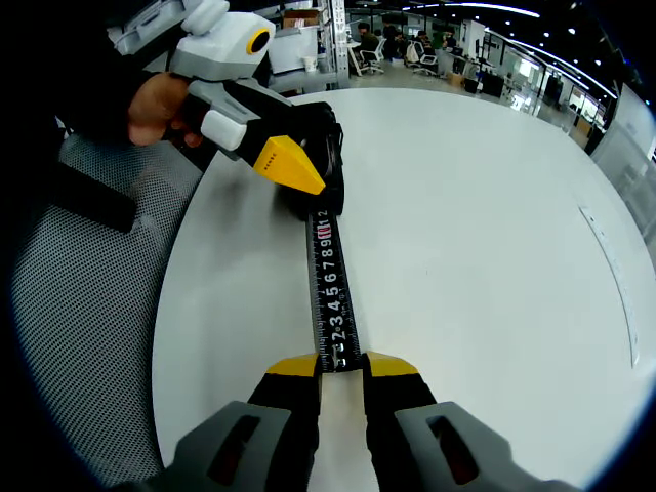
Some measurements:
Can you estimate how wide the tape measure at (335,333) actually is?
About 2.5cm.
